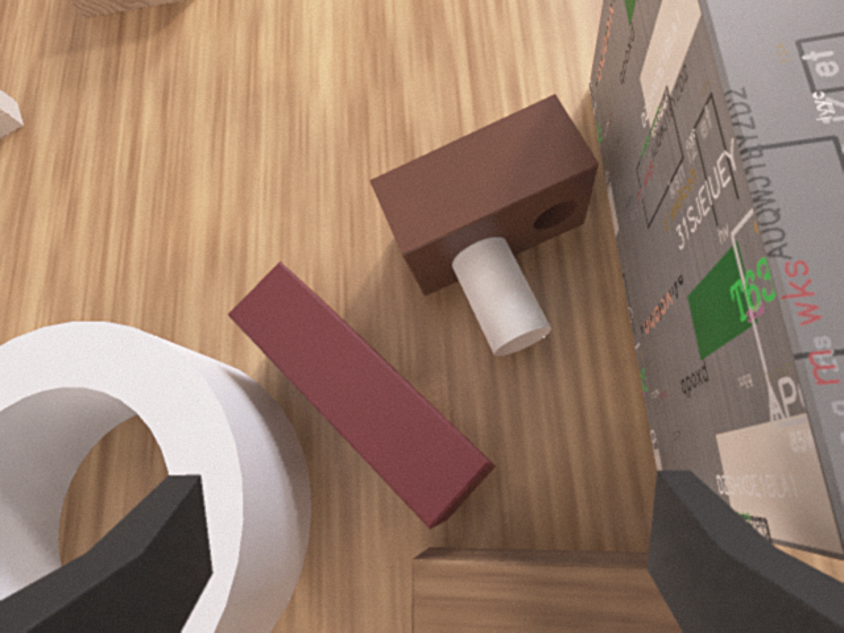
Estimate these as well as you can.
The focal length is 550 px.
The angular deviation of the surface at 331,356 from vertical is 90°.
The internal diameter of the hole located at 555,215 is 15 millimeters.
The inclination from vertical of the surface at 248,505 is 2°.
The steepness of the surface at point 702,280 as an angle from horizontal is 90°.
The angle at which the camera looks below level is 71°.
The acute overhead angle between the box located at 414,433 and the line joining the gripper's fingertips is 45°.
